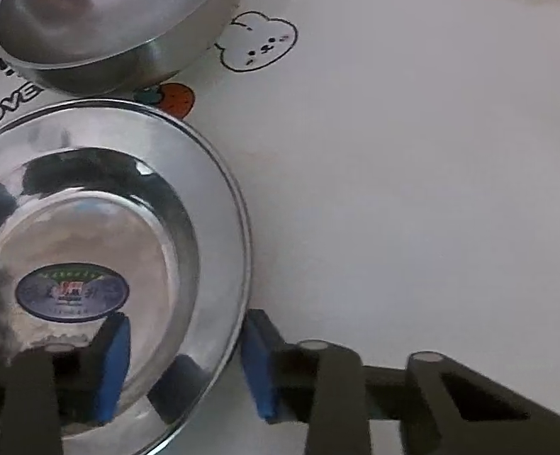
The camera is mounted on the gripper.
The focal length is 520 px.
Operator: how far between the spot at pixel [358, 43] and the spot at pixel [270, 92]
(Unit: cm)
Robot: Somewhere around 4.9cm.
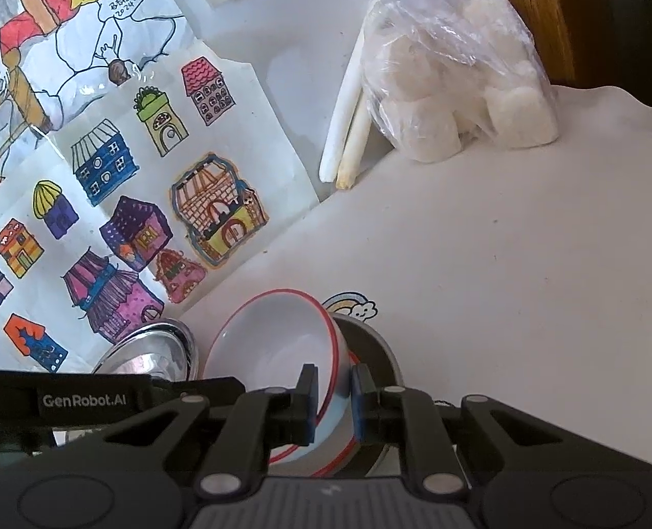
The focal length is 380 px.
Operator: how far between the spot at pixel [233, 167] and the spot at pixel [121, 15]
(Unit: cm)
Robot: Somewhere around 19.2cm.
